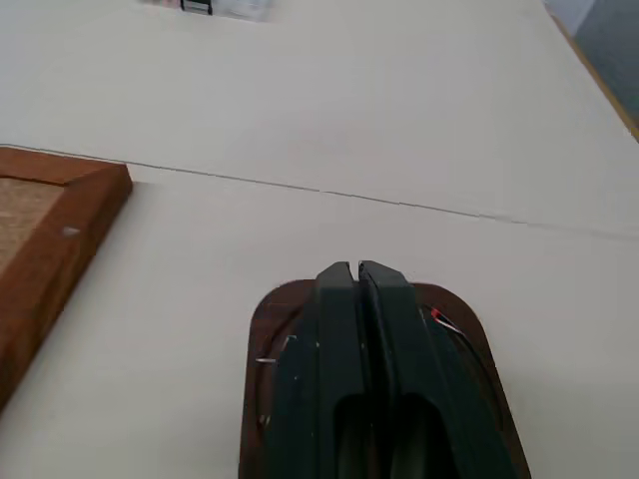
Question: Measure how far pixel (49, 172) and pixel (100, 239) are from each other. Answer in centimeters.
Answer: Around 4.6 centimeters, point to point.

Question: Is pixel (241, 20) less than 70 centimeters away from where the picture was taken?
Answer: Yes

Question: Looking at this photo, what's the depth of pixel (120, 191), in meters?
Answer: Roughly 0.191 meters.

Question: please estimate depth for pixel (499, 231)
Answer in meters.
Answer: The depth is 0.222 meters.

